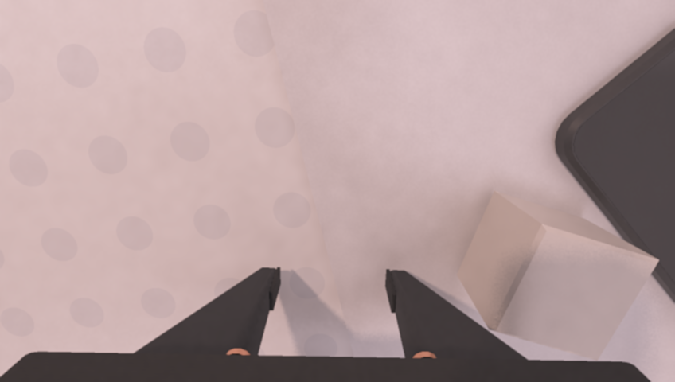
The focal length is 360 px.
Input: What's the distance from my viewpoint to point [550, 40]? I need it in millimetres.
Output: 108 mm
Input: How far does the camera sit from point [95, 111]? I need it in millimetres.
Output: 119 mm
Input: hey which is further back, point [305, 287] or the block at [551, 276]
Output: point [305, 287]
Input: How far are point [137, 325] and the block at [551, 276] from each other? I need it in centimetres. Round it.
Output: 15 cm
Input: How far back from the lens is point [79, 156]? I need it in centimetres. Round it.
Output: 12 cm
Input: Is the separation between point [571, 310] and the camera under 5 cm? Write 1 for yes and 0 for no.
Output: 0
